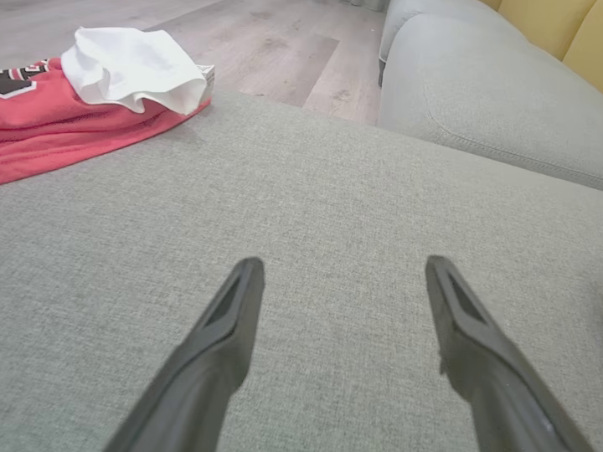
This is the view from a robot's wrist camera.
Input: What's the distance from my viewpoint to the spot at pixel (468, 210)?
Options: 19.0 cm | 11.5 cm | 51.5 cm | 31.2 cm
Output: 31.2 cm
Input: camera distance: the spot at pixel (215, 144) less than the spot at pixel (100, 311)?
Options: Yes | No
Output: No
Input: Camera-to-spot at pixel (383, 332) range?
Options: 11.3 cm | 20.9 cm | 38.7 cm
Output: 20.9 cm
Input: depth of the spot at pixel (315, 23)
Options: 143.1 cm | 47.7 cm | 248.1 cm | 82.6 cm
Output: 248.1 cm
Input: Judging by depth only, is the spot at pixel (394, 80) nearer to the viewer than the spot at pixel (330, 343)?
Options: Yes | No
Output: No
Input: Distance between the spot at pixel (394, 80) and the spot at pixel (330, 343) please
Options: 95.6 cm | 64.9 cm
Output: 95.6 cm
